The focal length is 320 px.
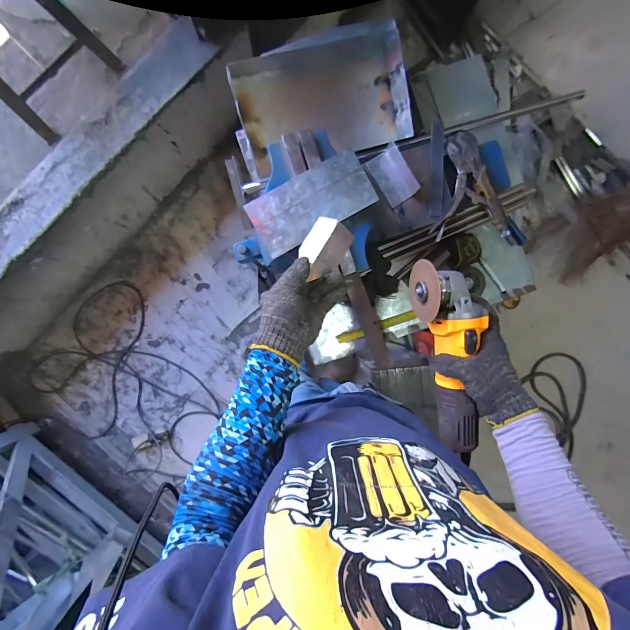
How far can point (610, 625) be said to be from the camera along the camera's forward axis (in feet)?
0.622

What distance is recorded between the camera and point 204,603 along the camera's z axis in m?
0.228

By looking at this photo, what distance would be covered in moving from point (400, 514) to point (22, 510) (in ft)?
4.009

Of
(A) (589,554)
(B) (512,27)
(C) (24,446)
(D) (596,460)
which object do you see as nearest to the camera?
(A) (589,554)

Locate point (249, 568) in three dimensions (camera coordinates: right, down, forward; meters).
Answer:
(-0.048, 0.188, 0.239)

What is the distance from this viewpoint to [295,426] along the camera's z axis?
0.430 metres

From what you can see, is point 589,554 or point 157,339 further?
point 157,339

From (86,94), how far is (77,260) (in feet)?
1.733

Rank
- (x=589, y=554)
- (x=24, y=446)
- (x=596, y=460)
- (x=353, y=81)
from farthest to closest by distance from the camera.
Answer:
(x=596, y=460)
(x=24, y=446)
(x=353, y=81)
(x=589, y=554)

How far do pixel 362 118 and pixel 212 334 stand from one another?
0.932 metres

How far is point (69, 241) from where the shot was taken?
1.012m

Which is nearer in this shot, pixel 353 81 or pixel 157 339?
pixel 353 81

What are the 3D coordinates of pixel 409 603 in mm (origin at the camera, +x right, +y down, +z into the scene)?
(59, 179, 201)

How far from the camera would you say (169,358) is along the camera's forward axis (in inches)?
50.92

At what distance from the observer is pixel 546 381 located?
54.27 inches

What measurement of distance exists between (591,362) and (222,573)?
70.95 inches

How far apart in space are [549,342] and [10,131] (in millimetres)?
2219

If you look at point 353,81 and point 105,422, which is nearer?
point 353,81

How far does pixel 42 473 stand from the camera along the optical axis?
1088 millimetres

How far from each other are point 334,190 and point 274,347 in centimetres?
29.1

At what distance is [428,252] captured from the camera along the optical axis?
787 mm

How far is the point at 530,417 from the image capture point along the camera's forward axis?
1.313 ft

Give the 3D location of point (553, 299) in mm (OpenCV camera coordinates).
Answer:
(1087, -69, 1470)
